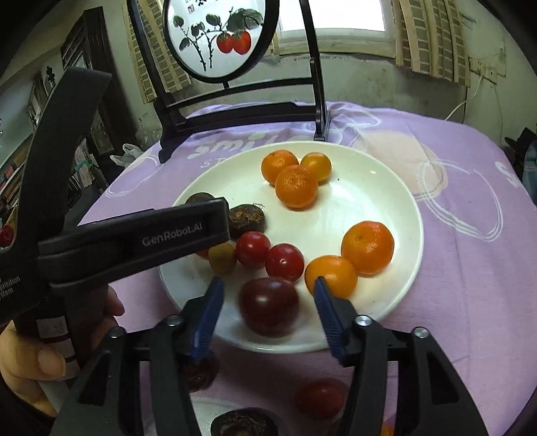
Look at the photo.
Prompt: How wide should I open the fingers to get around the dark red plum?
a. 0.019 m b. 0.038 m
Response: b

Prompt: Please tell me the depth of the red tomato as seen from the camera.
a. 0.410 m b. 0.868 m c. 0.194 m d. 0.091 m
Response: d

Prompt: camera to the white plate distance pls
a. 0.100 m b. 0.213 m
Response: b

